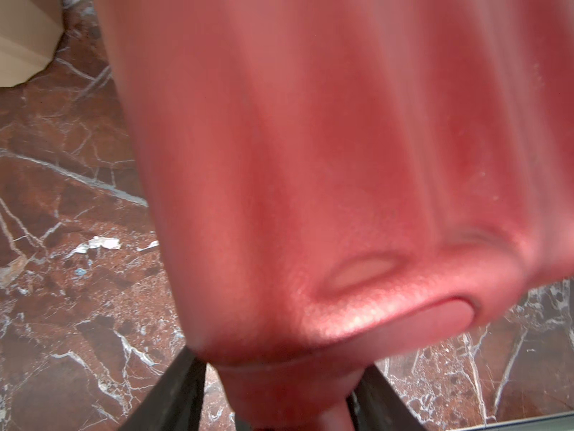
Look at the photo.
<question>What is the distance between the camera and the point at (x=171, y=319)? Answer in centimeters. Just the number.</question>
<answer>26.8</answer>
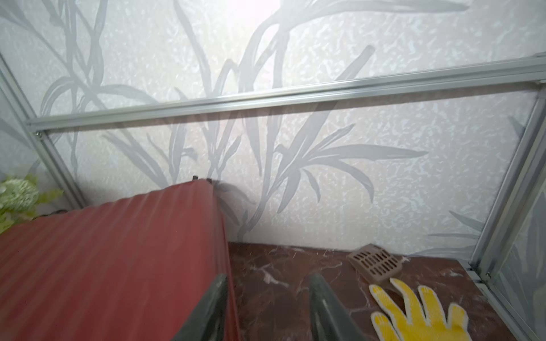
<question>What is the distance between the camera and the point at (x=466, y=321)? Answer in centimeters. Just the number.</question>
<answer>34.4</answer>
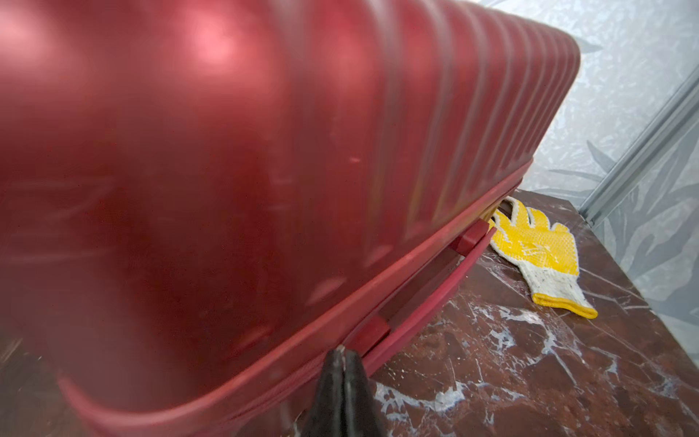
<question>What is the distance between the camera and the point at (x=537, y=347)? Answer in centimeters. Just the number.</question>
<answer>27.2</answer>
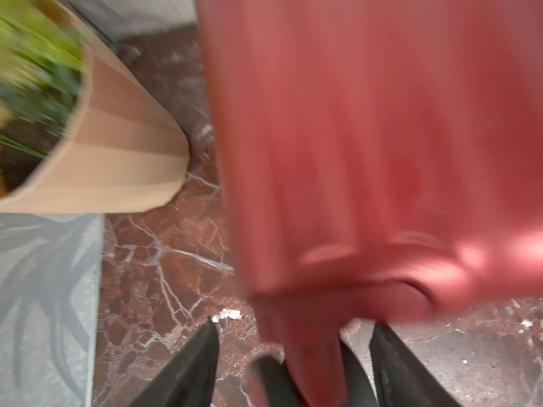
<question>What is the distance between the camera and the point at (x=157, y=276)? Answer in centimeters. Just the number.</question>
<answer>37.8</answer>
